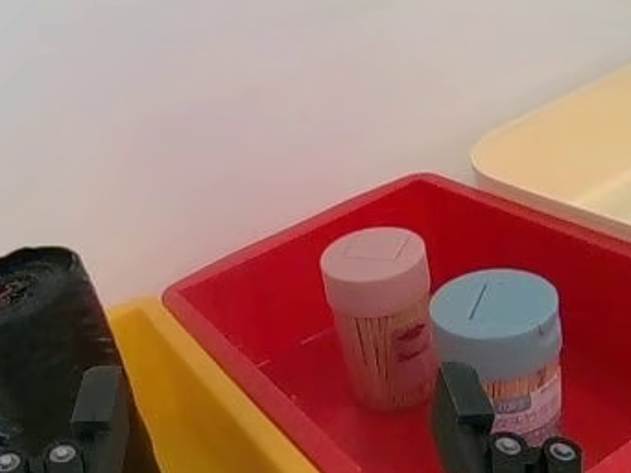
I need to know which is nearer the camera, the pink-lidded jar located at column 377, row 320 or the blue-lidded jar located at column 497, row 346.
The blue-lidded jar.
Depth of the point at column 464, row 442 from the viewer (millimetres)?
154 mm.
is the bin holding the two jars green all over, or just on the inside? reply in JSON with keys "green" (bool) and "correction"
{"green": false, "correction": "The bin holding the two jars is red, not green."}
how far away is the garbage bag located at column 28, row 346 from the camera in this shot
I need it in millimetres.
189 mm.
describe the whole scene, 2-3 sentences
A red bin holds two clear jars of thin wooden sticks that look like toothpicks, one with a pale pink lid and one with a light blue lid. To its left is a yellow bin with a black roll-shaped object, and a cream bin is at the upper right, all in front of a plain pale wall. Dark gripper fingers show along the bottom edge.
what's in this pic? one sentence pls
Two lidded jars of thin wooden sticks sit in a red bin, with a yellow bin and a black roll to the left, a cream bin to the right, and gripper fingers at the bottom.
